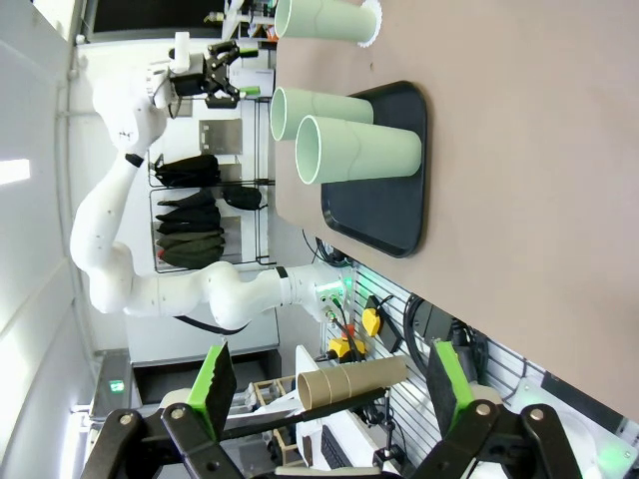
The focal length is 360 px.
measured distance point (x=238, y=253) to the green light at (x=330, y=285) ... 11.6 feet
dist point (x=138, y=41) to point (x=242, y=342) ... 13.9 feet
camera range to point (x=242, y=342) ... 15.7 feet
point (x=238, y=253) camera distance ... 14.4 feet
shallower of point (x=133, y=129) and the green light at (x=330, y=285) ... point (x=133, y=129)
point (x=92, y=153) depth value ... 12.1 feet
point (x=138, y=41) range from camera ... 11.6 feet
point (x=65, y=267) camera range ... 11.6 feet
